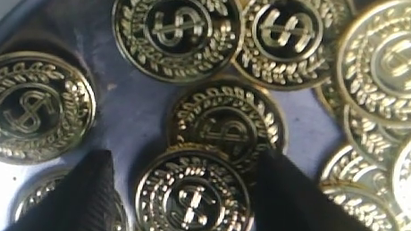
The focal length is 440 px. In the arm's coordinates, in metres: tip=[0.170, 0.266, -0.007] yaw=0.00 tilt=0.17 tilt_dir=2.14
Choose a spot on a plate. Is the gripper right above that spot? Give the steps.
Plate: pixel (113, 41)
Where the gripper would land: (188, 182)
Error right in the picture ≈ -0.021 m
Error up in the picture ≈ 0.038 m
Picture right, in the arm's axes = (cos(yaw), sin(yaw)) = (cos(0.00), sin(0.00)) = (1.000, 0.000)
Picture up, in the arm's axes = (-sin(yaw), cos(yaw)) = (0.000, 1.000)
Move = error right * picture right + error up * picture up = -0.021 * (1.000, 0.000) + 0.038 * (0.000, 1.000) = (-0.021, 0.038) m
Target = tip + move = (0.170, 0.266) + (-0.021, 0.038) = (0.149, 0.304) m
Length of the move = sqrt((-0.021)^2 + 0.038^2) = 0.043 m
Lined up (within 0.02 m)? 0.043 >= 0.02, so no
